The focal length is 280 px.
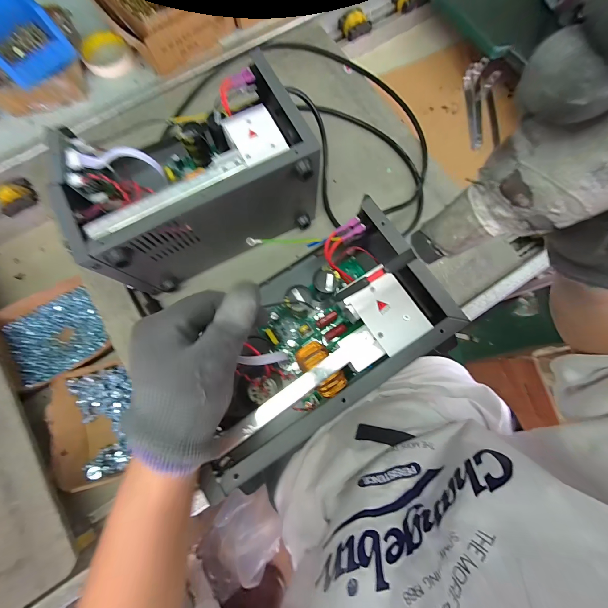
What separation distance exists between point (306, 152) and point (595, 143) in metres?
0.267

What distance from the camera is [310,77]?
0.514 m

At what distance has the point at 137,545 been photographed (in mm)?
181

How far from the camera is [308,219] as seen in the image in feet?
1.416

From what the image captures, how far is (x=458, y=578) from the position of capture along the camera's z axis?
191 millimetres

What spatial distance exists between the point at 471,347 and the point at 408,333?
1.103 meters

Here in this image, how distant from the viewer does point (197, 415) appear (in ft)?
0.563

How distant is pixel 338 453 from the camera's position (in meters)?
0.386

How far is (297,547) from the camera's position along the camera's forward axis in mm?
381

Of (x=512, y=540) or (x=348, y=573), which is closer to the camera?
(x=512, y=540)

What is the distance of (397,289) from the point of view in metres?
0.279

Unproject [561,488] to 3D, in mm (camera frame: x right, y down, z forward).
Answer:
(179, 128, 196)

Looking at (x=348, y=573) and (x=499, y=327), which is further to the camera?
(x=499, y=327)

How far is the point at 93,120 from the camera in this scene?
499mm

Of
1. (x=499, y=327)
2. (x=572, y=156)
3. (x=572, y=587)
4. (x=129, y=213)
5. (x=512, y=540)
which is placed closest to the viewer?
(x=572, y=156)

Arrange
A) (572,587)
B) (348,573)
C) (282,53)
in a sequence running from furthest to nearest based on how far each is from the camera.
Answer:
(282,53), (348,573), (572,587)

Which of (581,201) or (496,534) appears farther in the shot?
(496,534)

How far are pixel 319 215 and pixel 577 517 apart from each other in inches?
16.56

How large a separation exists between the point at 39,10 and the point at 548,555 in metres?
0.862

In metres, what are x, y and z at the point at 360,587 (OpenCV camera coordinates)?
(0.044, 0.220, 0.222)

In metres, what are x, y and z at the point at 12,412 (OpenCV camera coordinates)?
(-0.415, 0.155, 0.407)

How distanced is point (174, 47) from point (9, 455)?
687 mm

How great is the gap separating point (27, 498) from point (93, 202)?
40.2 cm
